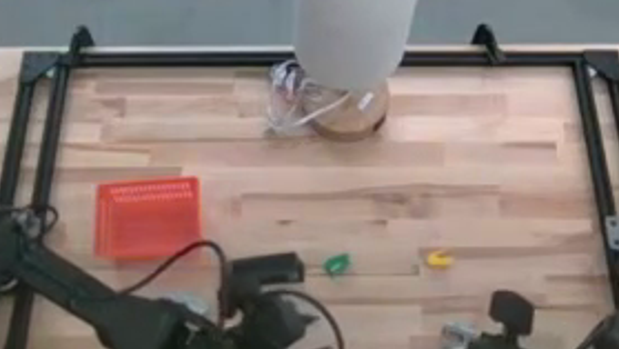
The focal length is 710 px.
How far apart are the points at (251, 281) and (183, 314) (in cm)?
13.3
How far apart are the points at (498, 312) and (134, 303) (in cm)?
39.9
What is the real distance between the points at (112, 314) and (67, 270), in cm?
6.2
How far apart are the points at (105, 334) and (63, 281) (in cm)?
6.7
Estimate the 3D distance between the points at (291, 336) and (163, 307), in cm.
14.3
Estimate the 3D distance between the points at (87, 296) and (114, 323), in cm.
3.7
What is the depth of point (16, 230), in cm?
66.3
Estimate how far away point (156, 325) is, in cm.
71.2
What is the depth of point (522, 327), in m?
0.798
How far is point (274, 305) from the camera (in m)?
0.768
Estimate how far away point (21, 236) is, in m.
0.664
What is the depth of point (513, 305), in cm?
79.3
